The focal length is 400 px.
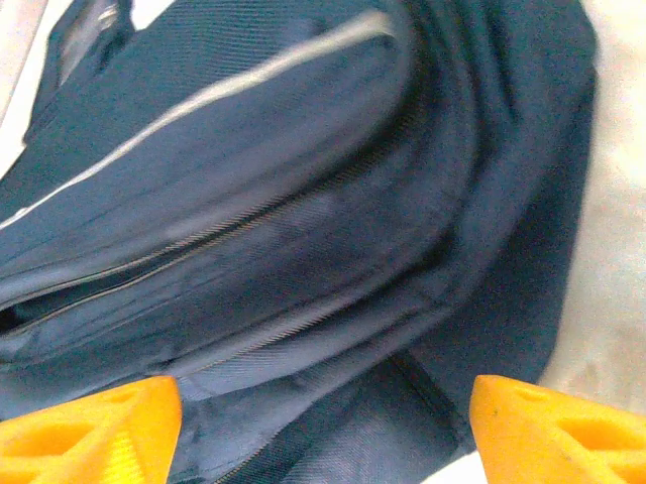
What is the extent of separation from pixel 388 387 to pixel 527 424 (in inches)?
3.46

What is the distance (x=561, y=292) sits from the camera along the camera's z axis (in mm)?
154

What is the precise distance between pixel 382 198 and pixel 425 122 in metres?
0.03

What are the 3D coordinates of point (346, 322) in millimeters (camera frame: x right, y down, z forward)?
(8, 26, 138)

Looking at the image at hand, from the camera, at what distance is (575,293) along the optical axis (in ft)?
0.52

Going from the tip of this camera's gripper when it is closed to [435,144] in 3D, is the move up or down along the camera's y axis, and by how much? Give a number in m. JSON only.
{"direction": "up", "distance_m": 0.071}

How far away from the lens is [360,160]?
0.450 feet

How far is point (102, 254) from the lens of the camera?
0.15 m

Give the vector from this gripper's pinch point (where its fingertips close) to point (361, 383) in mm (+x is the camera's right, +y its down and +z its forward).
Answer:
(14, 18, 59)

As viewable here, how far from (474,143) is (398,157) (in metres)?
0.03

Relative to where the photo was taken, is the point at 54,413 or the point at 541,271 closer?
the point at 54,413

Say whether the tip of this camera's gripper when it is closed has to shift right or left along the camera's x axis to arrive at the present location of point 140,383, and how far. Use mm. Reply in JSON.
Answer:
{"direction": "left", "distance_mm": 40}

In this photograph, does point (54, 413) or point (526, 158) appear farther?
point (526, 158)

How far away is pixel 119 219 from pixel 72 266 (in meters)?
0.03

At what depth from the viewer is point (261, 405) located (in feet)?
0.47

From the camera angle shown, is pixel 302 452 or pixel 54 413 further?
pixel 302 452

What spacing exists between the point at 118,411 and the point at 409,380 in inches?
4.44

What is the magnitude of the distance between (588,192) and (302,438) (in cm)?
15.5

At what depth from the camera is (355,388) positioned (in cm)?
15.2

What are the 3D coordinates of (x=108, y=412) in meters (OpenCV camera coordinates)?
(-0.039, 0.030, 0.072)

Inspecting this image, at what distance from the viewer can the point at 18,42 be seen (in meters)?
0.63

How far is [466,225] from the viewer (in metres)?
0.14

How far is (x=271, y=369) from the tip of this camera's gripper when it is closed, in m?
0.05

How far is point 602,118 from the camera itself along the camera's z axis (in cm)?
17.0

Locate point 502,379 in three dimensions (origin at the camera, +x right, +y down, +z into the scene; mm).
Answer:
(39, 29, 86)
